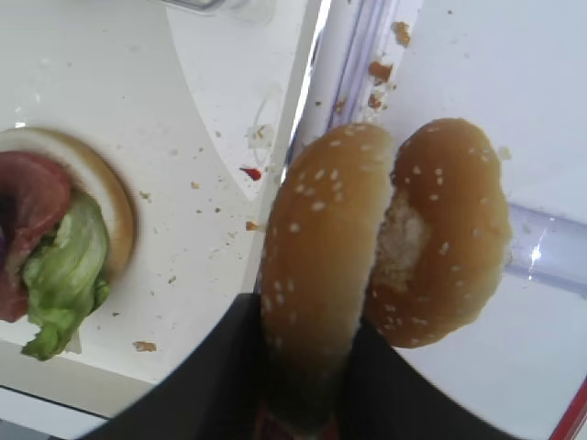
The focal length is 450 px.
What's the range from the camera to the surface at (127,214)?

22.5 cm.

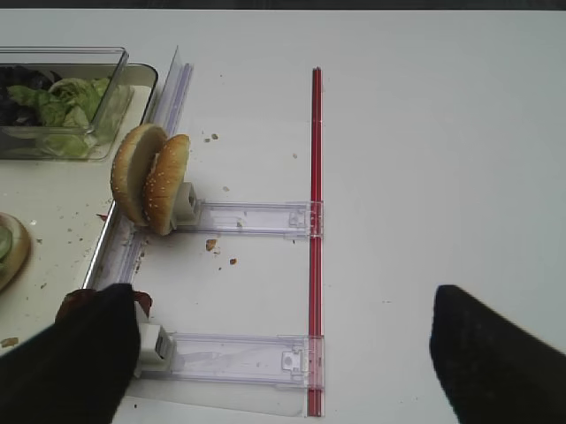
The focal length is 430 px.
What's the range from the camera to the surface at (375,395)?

31.7 cm.

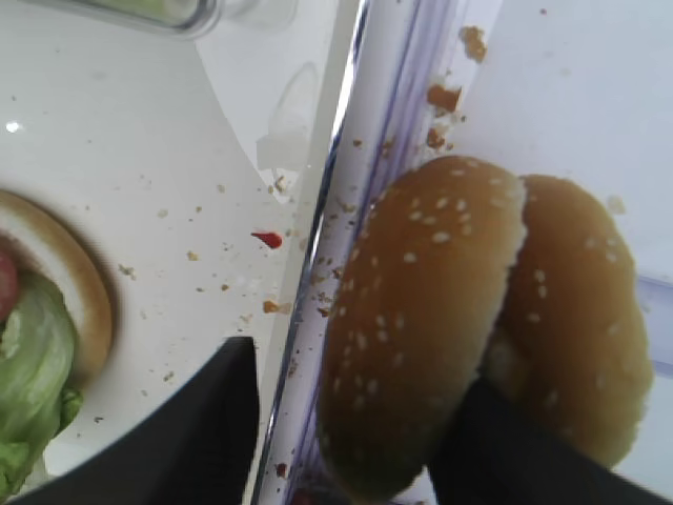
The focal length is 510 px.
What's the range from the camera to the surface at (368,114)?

16.7 cm.

